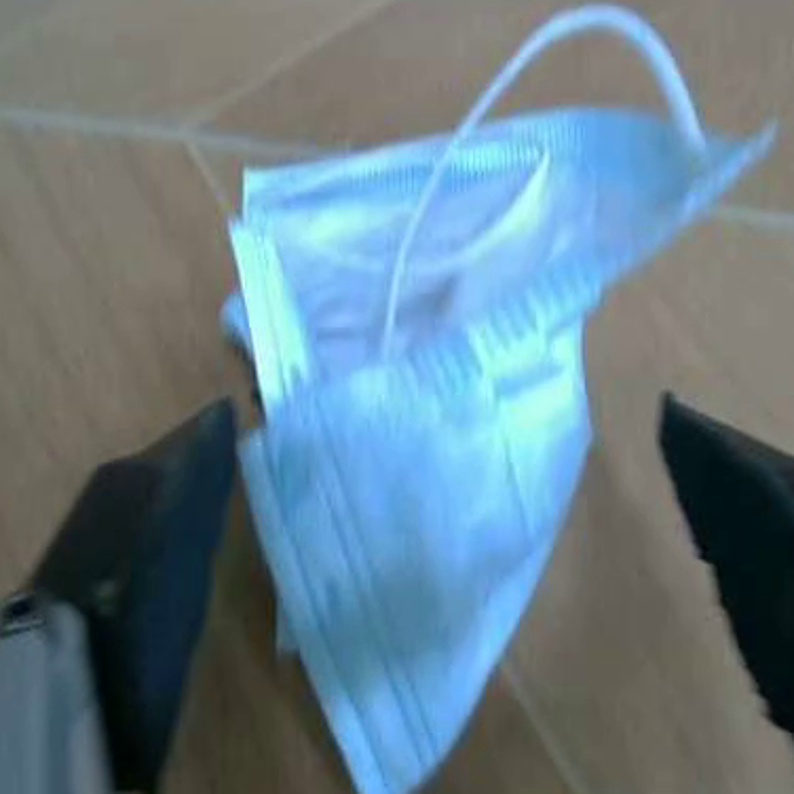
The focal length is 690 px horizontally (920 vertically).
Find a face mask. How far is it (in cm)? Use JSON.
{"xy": [414, 535], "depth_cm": 12.2}
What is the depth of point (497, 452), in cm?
12.4
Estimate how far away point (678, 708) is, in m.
0.135
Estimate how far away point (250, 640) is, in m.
0.142
